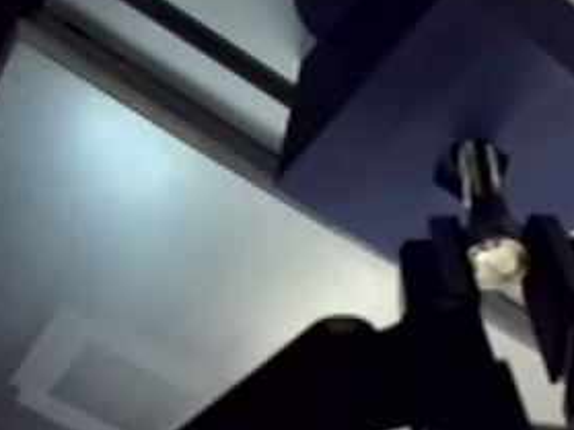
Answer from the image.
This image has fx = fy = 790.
- farther from viewpoint the spot at <204, 48> vs the spot at <527, 385>: the spot at <527, 385>
- Distance (the spot at <223, 270>, the spot at <5, 254>): 9.6 centimeters
- camera depth of the spot at <167, 287>: 32.4 centimeters
- the spot at <223, 270> vs the spot at <562, 9> nearer: the spot at <562, 9>
- distance from camera to the spot at <5, 254>: 32.3 centimeters
- the spot at <147, 114> depth value: 27.3 centimeters
